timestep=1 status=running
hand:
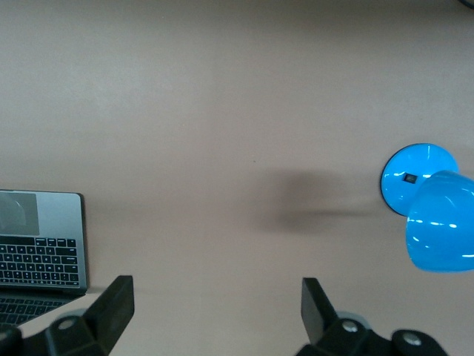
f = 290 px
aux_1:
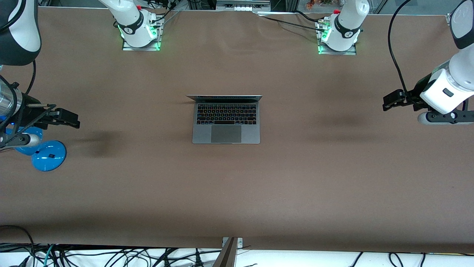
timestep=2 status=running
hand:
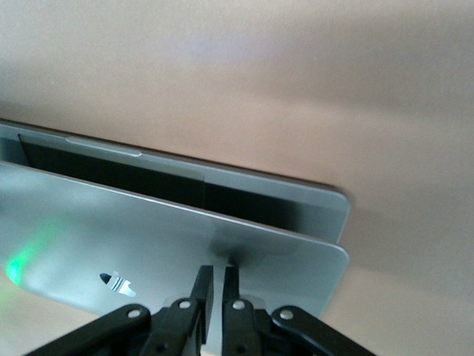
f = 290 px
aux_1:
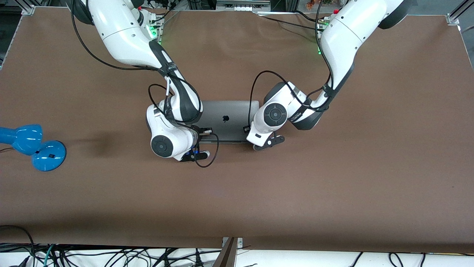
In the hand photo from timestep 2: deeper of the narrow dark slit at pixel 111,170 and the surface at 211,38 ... The narrow dark slit at pixel 111,170
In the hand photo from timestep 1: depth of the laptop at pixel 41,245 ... 558 millimeters
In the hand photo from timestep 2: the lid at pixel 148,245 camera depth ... 167 millimeters
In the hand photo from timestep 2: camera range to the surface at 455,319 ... 189 millimeters
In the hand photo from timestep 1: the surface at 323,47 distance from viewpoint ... 496 millimeters
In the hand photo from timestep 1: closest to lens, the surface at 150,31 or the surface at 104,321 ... The surface at 104,321
